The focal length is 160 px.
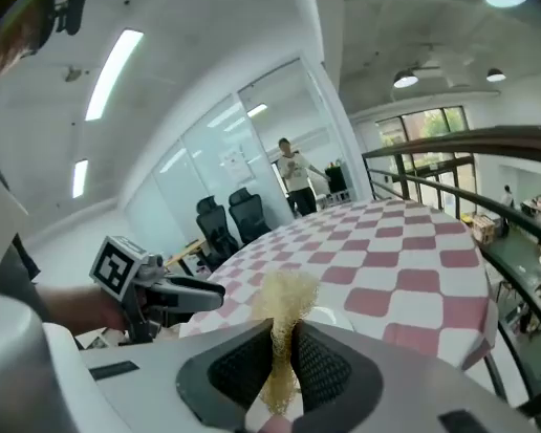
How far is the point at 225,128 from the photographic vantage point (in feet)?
6.579

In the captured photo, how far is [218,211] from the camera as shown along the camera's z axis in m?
1.995

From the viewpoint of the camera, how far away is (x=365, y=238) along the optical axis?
43.9cm

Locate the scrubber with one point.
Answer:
(285,299)

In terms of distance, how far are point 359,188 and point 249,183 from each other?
141.6cm

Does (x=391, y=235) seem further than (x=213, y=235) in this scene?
No

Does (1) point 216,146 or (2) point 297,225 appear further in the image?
(1) point 216,146

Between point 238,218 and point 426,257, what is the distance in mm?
1972

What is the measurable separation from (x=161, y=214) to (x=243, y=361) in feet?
11.840

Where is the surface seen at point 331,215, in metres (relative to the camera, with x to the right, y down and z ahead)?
(0.319, -0.010, 0.784)

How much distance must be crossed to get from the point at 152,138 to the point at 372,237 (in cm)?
341.9

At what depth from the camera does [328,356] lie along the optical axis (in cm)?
5.1

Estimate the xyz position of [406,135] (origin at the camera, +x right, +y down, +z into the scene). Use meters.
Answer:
(4.161, -2.733, 3.753)

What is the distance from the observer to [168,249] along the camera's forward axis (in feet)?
10.546

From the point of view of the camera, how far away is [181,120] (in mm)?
2113

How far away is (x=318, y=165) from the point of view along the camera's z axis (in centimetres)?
414.3

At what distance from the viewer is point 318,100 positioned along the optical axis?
1.770m

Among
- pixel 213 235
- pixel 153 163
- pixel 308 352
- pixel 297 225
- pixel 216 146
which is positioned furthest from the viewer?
pixel 153 163
